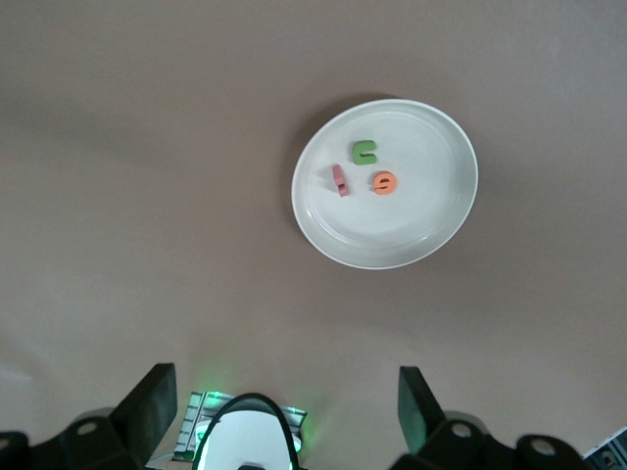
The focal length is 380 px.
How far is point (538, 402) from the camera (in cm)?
64.5
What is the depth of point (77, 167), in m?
0.408
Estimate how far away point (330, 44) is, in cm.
35.1
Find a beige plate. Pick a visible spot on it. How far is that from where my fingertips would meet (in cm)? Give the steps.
Where the fingertips would meet: pixel (291, 374), depth ≈ 16.4 cm
Beige plate: pixel (431, 220), depth ≈ 44.4 cm
Ahead = object depth - fingertip depth = 44.4 - 16.4 = 28.0 cm
Right of the fingertips ≈ 14.6 cm
Down from the fingertips ≈ -7.8 cm
Straight-line distance = sqrt(ahead^2 + right^2 + down^2) = sqrt(28.0^2 + 14.6^2 + (-7.8)^2) = 32.5 cm
